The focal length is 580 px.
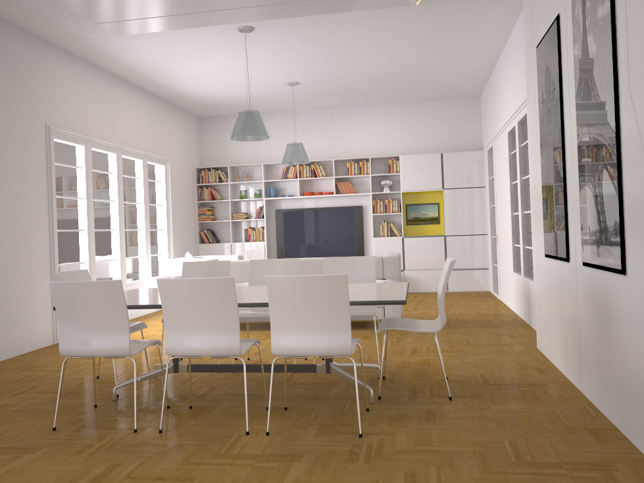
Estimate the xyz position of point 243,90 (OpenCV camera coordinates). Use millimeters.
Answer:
(-1281, -2450, 9399)

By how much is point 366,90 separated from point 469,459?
7703 millimetres

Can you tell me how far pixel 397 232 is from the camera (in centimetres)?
1055

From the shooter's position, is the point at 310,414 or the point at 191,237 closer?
the point at 310,414

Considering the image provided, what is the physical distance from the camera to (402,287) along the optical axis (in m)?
4.37

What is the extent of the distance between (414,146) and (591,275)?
7.38m

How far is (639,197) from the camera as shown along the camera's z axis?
111 inches

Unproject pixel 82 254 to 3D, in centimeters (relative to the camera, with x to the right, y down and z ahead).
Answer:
(-303, 17, 737)

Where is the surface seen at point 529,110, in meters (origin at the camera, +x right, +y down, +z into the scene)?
(1.91, -1.20, 5.36)

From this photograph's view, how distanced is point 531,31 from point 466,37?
2.15m

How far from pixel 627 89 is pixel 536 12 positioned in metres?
2.33

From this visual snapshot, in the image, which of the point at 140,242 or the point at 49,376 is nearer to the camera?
the point at 49,376

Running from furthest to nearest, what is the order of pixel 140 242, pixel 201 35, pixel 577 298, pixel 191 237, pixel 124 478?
pixel 191 237, pixel 140 242, pixel 201 35, pixel 577 298, pixel 124 478

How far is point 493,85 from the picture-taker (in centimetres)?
881

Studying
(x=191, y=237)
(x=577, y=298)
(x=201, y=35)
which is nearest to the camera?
(x=577, y=298)

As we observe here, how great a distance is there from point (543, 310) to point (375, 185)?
6000 mm

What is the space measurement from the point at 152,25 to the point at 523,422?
499 centimetres

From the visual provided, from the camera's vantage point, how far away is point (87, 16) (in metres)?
5.56

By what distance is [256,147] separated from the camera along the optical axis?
11274mm

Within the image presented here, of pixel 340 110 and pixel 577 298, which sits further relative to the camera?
pixel 340 110

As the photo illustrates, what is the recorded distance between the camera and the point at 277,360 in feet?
17.6

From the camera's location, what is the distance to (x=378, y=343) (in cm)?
598

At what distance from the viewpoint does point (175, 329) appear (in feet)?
11.5
